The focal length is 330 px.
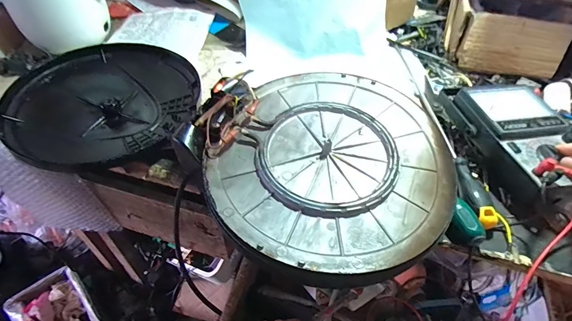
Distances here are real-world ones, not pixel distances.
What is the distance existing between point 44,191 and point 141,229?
6.44 inches

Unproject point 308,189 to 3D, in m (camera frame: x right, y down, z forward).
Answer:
(0.023, 0.031, 0.344)

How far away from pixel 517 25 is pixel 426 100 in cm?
17.8

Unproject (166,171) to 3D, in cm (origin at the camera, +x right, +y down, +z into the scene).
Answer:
(-16.1, 1.5, 43.0)

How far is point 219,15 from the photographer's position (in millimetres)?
687

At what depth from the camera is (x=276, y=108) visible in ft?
1.41

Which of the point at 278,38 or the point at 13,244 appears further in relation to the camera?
the point at 13,244

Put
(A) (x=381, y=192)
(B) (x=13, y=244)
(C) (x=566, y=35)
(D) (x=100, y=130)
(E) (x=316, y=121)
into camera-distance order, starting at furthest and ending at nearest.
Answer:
(B) (x=13, y=244) > (C) (x=566, y=35) > (D) (x=100, y=130) > (E) (x=316, y=121) > (A) (x=381, y=192)

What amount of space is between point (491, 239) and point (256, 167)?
275 millimetres

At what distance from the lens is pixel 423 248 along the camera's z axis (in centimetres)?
31.2

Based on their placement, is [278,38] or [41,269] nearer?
[278,38]

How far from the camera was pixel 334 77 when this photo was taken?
45.8 cm

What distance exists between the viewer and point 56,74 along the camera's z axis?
516 millimetres

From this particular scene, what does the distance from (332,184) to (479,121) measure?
0.22 metres

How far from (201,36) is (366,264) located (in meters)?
0.55

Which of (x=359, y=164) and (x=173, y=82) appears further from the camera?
(x=173, y=82)

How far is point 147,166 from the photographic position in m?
0.45

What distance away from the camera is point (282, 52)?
1.996 feet

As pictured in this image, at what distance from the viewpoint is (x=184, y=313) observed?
91.4 centimetres

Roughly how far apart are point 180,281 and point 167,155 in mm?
689

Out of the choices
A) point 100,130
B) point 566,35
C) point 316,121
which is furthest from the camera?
point 566,35

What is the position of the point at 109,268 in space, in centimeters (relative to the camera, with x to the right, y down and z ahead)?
(-57.0, 35.0, 101.9)

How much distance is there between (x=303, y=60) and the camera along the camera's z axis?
60.6 centimetres
